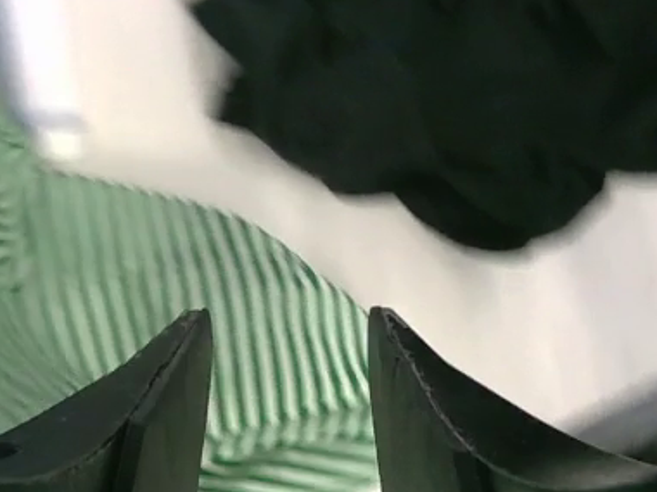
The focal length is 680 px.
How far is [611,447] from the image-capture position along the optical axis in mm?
576

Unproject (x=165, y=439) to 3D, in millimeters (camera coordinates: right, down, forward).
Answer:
(-23, 27, 92)

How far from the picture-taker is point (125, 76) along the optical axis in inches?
14.31

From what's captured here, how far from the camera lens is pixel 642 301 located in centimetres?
62.4

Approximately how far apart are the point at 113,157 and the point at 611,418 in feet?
1.505

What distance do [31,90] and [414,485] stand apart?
314 millimetres

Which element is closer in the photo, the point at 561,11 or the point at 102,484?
the point at 102,484

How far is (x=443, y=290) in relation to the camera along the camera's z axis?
0.484 metres

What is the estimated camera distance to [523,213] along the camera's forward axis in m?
0.492

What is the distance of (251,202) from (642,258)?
40.5 centimetres

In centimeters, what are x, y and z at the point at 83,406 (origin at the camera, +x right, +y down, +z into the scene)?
(-3.2, 2.1, 8.7)

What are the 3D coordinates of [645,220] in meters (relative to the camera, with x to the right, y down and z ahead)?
(0.293, -0.024, 0.643)

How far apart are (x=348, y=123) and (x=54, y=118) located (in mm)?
162

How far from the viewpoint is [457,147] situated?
0.460m

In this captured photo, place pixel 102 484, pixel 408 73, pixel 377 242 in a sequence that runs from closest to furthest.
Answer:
pixel 102 484
pixel 408 73
pixel 377 242

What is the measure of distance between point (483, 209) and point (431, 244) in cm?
4.3

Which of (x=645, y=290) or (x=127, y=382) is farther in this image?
(x=645, y=290)

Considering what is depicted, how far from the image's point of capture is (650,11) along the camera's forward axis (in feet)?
1.600

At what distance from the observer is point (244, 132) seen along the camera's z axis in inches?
15.83

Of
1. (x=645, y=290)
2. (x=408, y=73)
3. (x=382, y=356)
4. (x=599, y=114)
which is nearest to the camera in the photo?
(x=382, y=356)

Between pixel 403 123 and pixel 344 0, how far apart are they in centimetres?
10.1

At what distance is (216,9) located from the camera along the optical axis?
1.316ft
